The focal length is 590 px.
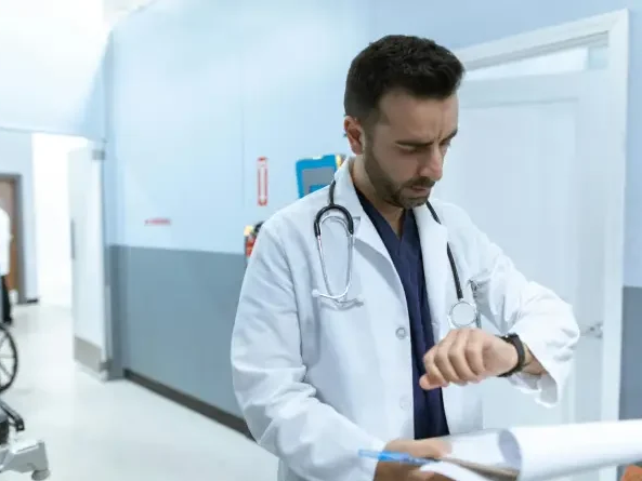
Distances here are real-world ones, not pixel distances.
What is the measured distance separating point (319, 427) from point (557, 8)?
1808 millimetres

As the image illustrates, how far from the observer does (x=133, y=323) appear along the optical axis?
14.6 feet

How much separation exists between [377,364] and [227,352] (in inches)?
106

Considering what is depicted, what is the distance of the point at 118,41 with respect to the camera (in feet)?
14.6

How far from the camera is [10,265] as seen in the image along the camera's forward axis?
794 centimetres

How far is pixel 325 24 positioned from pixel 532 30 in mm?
1071

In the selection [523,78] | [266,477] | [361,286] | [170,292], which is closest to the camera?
[361,286]

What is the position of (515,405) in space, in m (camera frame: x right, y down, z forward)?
(0.78, 0.66, 2.35)

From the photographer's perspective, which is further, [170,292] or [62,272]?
[62,272]

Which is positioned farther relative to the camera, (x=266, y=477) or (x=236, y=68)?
(x=236, y=68)

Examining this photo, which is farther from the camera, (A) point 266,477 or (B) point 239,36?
(B) point 239,36

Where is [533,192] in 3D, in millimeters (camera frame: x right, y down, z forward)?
(820, -184, 2275)

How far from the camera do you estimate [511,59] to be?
7.20ft

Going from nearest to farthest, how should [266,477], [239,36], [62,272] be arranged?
[266,477], [239,36], [62,272]

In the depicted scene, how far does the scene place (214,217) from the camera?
141 inches

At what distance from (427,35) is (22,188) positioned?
7.13m

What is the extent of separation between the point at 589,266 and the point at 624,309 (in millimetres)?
223

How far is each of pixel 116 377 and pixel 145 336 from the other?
53cm

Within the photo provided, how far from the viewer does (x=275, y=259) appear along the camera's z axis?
0.92 meters

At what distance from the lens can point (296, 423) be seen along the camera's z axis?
832mm

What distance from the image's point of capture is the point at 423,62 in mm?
851

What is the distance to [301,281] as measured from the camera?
36.5 inches

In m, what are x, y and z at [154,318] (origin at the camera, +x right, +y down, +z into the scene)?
(-1.20, 0.56, 4.20)
